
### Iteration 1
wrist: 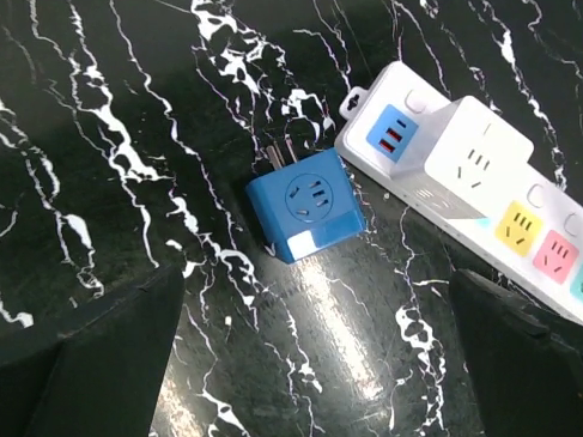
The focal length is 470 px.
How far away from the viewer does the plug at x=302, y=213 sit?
11.7 in
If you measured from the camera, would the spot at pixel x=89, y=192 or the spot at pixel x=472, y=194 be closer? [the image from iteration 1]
The spot at pixel x=472, y=194

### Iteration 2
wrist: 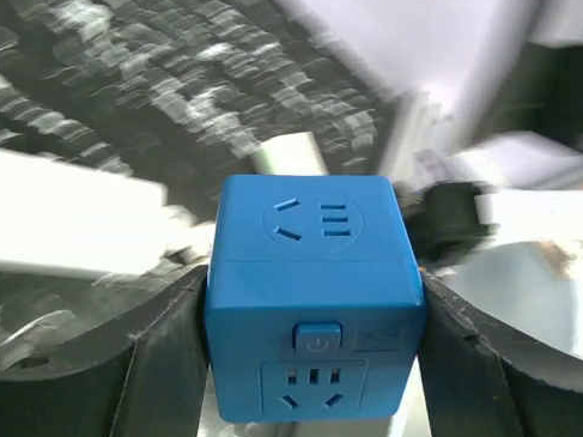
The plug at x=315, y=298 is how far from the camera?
4.7 in
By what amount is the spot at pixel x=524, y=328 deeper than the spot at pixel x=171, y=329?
24.4 in
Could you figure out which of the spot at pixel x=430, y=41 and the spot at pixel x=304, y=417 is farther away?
The spot at pixel x=430, y=41
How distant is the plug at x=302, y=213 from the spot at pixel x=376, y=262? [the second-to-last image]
3.9 in
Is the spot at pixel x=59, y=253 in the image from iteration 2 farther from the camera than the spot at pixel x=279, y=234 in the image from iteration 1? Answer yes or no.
Yes
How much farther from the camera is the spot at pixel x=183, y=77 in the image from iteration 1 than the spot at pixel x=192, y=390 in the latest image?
9.0 in
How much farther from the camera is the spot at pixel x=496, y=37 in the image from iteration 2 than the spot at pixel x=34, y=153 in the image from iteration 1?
12.9 in
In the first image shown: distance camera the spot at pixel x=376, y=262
14.5 in
